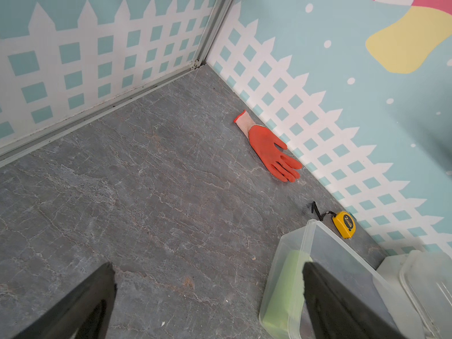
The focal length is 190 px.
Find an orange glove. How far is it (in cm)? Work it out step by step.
Pixel: (281, 165)
Opposite edges: (242, 113), (295, 180)
Apparent span = sqrt((295 - 242)^2 + (180 - 113)^2) = 85 px
True span ≈ 22.0 cm
Depth = focal length * true span / apparent span = 190 * 22.0 / 85 = 49.2 cm
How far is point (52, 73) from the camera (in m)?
0.29
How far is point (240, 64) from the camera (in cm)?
57.1
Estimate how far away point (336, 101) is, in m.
0.49
